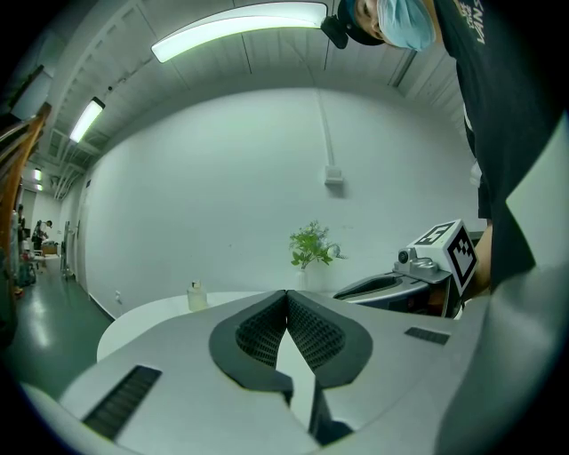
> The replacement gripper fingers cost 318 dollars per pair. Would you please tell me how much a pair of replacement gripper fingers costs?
A pair of replacement gripper fingers costs 318 dollars.
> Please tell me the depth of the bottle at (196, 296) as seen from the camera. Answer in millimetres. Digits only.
374
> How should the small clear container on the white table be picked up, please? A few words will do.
Grip its sides gently, keeping it upright.
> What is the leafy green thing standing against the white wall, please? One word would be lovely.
Plant
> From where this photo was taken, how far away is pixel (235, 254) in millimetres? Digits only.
660
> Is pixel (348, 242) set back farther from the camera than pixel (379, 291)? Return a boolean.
true
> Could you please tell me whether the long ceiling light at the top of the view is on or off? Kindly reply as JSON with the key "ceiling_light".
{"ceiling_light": "on"}
